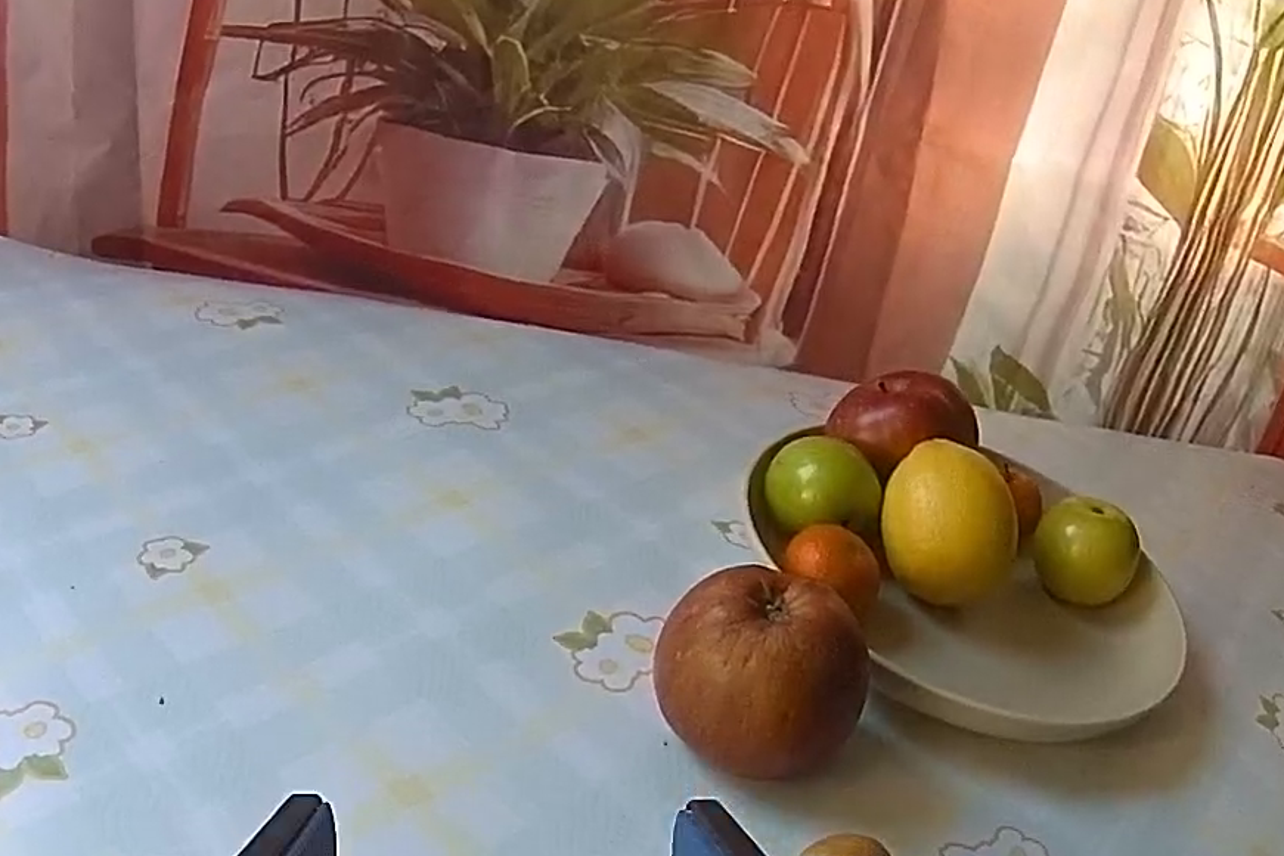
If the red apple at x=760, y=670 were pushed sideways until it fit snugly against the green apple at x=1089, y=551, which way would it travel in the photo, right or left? right
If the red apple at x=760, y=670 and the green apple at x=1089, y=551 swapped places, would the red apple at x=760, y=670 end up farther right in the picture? yes
